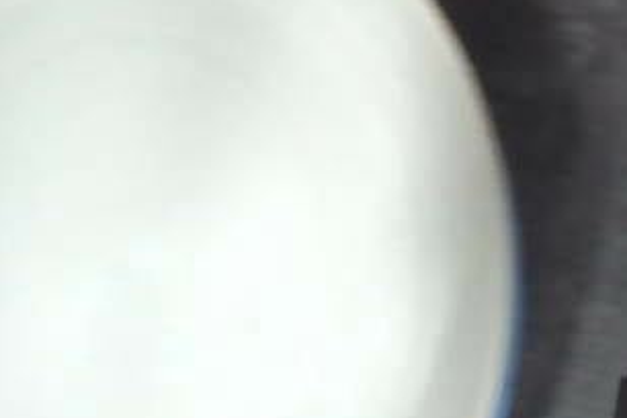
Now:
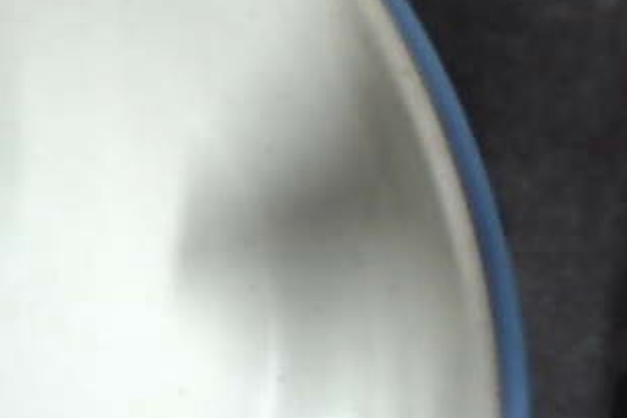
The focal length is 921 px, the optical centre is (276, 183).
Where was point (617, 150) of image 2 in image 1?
[558, 172]
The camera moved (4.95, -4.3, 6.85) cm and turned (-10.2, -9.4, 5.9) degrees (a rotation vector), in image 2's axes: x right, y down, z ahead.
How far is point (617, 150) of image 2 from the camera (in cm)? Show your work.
Match in image 1: (558, 172)
Lens distortion: small
Corrected for the turn = (558, 172) rotated by (10.2, 9.4, -5.9) degrees = (730, -41)
Parallax in y = -41 - 150 = -191 px
Pixels from centre = -41 - 183 = -224 px
Depth = (focal length × move down - pixels from centre × move ahead) / parallax = (921 × (-4.3) - (-224) × 6.85) / (-191) = (-3960.3 - (-1534.4)) / (-191) = -2425.9 / (-191) = 12.7 cm
